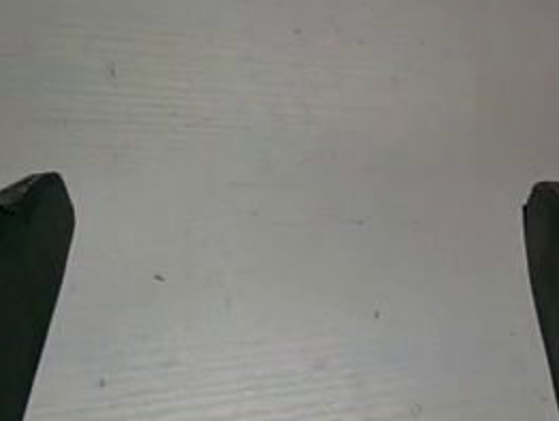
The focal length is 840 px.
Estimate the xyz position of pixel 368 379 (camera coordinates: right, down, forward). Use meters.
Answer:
(0.038, 0.070, 0.362)

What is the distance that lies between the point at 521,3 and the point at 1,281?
12.67 inches

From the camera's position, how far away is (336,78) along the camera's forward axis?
35.5 cm

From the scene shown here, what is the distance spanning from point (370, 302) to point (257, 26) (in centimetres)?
12.5

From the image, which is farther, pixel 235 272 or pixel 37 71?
pixel 235 272

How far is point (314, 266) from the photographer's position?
35.3 cm

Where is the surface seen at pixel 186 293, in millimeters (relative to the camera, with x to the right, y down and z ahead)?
(-36, 32, 335)

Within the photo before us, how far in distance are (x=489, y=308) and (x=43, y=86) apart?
0.705 ft

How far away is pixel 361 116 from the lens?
14.15 inches

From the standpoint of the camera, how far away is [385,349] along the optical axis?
14.35 inches

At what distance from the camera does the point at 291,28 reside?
34.8 cm

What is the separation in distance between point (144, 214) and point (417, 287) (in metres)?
0.12

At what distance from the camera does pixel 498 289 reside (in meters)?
0.38

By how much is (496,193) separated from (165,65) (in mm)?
161

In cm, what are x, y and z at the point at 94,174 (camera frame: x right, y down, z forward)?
(-7.0, -1.4, 32.3)

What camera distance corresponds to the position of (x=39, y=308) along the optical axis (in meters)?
0.14

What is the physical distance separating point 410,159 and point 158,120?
112 mm

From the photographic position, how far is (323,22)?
0.35m

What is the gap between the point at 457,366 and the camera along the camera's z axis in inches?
14.83
